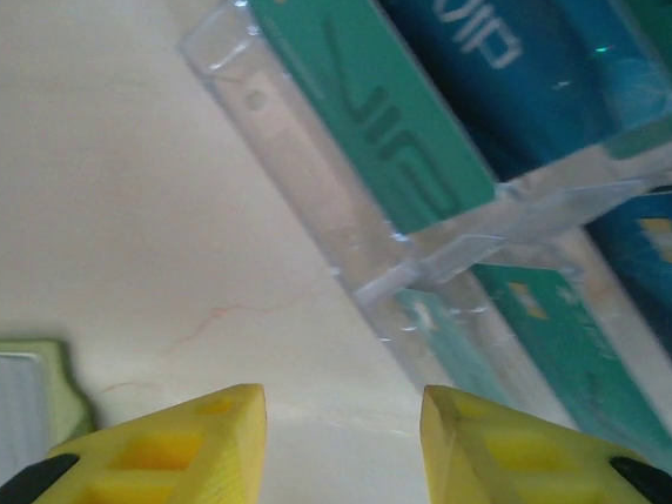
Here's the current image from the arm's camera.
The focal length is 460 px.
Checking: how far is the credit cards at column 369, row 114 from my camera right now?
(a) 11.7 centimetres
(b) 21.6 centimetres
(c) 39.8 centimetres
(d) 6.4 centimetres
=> (a)
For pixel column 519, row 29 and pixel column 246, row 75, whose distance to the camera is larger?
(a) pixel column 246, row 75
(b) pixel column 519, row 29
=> (a)
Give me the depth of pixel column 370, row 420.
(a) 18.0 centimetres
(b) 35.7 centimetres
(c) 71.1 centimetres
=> (a)
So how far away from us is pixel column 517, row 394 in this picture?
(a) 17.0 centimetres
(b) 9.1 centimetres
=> (a)
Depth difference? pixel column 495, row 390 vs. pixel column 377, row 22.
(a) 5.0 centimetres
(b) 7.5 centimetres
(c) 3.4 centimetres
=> (b)
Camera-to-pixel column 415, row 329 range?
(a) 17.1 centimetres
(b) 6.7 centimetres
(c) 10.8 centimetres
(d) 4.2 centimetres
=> (a)
